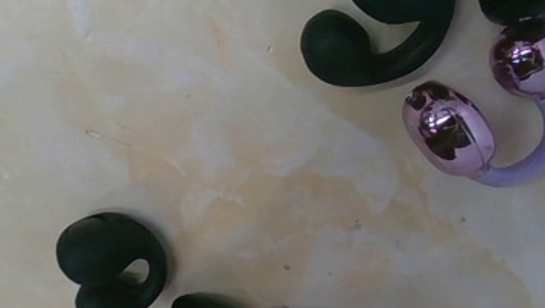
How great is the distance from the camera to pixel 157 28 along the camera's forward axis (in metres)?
0.127

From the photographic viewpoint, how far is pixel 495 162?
0.132 meters

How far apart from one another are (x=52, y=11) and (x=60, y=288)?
65 mm

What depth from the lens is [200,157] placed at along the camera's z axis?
13.7cm

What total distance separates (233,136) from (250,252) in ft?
0.089

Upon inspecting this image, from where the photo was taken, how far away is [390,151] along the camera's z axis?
13.3 cm

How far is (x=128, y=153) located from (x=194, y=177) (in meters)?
0.015

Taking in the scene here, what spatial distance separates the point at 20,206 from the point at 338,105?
7.4 cm

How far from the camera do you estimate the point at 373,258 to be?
14.3cm

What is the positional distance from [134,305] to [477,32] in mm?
89

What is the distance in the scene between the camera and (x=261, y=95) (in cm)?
13.1

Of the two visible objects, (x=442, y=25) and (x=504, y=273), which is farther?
(x=504, y=273)

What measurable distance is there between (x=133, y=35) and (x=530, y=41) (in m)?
0.071

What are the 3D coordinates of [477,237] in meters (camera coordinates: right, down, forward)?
(0.042, 0.017, 0.138)

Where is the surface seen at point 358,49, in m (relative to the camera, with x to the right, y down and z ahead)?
(0.015, -0.018, 0.118)

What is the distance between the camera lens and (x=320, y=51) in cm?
11.8

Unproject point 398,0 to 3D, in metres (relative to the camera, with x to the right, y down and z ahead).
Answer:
(0.020, -0.024, 0.112)

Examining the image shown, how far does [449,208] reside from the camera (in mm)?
137

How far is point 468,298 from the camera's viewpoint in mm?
144

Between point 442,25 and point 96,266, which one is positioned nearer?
point 442,25
